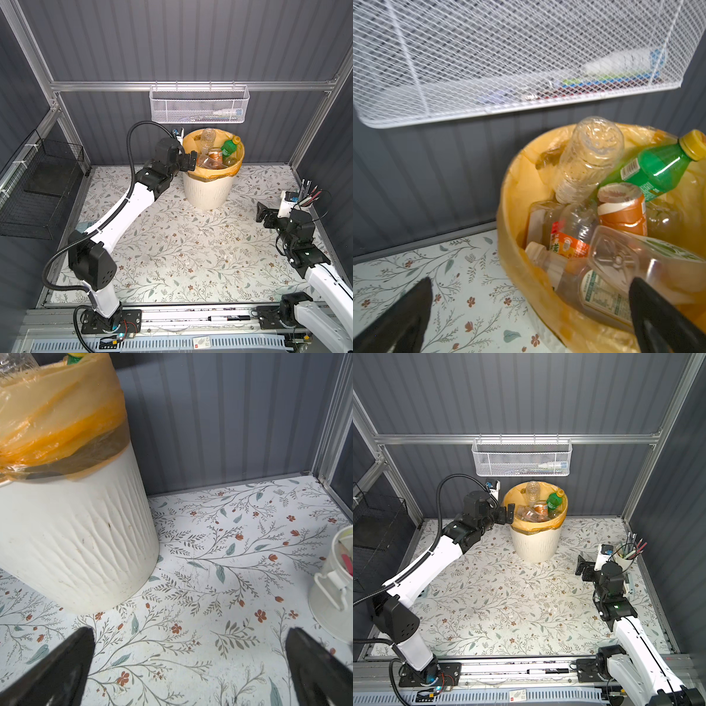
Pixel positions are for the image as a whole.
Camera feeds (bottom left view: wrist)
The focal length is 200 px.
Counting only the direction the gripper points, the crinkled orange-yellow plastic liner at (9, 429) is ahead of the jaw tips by 0.100 m.
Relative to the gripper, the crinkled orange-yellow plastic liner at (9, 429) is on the left.
